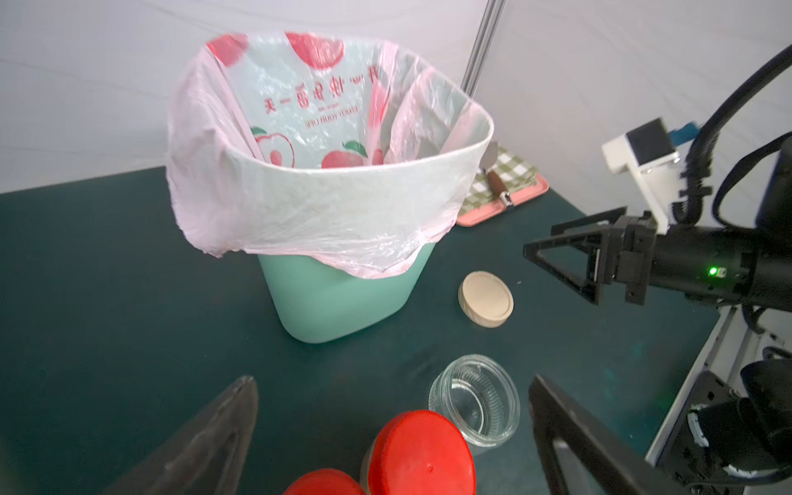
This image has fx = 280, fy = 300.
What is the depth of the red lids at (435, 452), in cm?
19.1
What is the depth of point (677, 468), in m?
0.319
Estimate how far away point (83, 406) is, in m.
0.271
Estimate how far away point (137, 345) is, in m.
0.311
